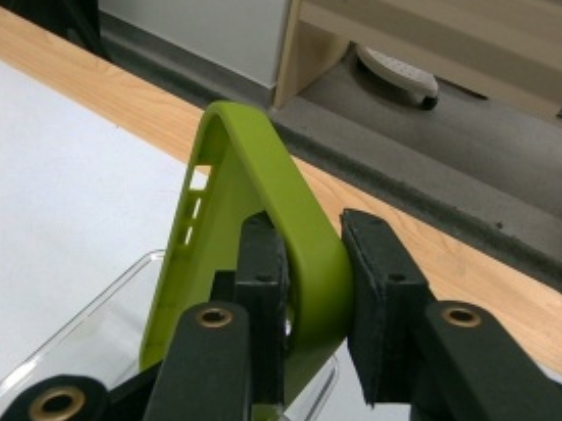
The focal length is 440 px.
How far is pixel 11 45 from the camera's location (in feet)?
1.57

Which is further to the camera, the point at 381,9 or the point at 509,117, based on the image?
the point at 509,117

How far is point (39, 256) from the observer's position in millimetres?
275

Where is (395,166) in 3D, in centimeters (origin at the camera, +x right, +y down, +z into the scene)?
(38.9, -14.9, 152.3)

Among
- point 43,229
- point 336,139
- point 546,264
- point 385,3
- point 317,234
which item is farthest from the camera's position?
point 336,139

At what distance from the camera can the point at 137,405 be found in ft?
0.22

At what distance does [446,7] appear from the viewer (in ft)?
3.80

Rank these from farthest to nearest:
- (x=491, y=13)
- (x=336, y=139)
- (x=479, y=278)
(x=336, y=139) → (x=491, y=13) → (x=479, y=278)

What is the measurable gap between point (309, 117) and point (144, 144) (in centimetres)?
131.7

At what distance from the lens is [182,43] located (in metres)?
1.64

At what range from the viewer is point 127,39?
1.75m

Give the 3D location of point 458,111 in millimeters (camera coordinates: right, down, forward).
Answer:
(738, -411, 1862)

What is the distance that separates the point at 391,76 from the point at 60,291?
1.69 m

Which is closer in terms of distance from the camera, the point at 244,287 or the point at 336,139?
the point at 244,287

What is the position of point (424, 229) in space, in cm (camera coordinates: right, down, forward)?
(12.2, 1.7, 38.1)

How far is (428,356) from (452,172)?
5.249ft

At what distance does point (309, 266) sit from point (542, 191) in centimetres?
174.3

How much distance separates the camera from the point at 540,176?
5.350 feet

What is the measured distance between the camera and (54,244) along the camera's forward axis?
28.4cm

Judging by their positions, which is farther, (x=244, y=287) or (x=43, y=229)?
(x=43, y=229)

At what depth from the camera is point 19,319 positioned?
24.3 cm

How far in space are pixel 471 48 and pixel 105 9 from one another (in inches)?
53.56

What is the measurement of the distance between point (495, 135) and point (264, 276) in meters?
1.93
